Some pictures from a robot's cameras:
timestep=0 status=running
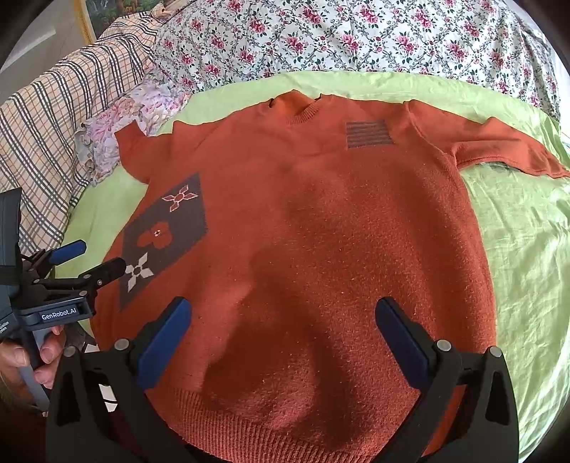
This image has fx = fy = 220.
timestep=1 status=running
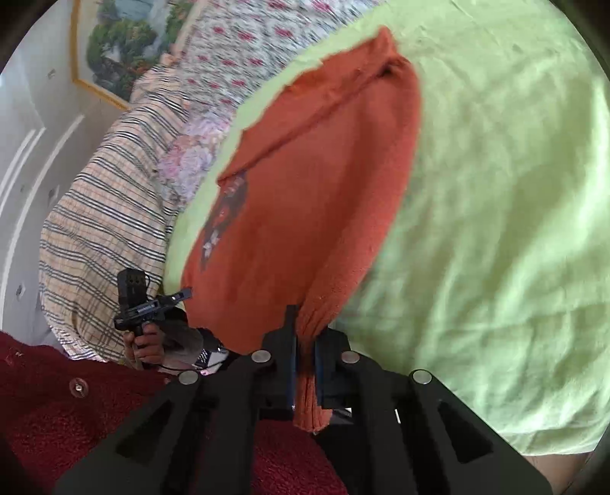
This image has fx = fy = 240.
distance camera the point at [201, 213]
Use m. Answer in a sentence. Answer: The point at [201, 213] lies at roughly 0.587 m from the camera.
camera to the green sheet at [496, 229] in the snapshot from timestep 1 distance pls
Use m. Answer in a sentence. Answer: The z-distance from the camera to the green sheet at [496, 229] in the snapshot from timestep 1 is 0.074 m.
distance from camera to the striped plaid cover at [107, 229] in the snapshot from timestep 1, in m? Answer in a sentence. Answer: Looking through the camera, the striped plaid cover at [107, 229] in the snapshot from timestep 1 is about 0.588 m away.
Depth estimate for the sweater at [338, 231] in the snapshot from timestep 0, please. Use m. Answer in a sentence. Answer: The sweater at [338, 231] in the snapshot from timestep 0 has a depth from the camera of 0.201 m.
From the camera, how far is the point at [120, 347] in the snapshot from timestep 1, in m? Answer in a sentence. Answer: The range from the camera to the point at [120, 347] in the snapshot from timestep 1 is 0.487 m.
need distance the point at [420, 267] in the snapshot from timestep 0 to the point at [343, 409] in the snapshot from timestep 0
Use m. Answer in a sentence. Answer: Taking depth into account, the point at [420, 267] in the snapshot from timestep 0 and the point at [343, 409] in the snapshot from timestep 0 are 0.117 m apart.
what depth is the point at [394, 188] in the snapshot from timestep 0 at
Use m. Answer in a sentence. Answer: As far as I can tell, the point at [394, 188] in the snapshot from timestep 0 is 0.209 m from the camera.
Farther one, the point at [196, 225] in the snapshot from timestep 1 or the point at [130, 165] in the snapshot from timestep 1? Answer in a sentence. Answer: From the camera's viewpoint, the farther of the point at [196, 225] in the snapshot from timestep 1 and the point at [130, 165] in the snapshot from timestep 1 is the point at [130, 165] in the snapshot from timestep 1.
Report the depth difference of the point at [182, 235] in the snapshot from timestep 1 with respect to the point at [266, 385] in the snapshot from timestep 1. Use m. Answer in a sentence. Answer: How much farther the point at [182, 235] in the snapshot from timestep 1 is than the point at [266, 385] in the snapshot from timestep 1 from the camera: 0.583 m.
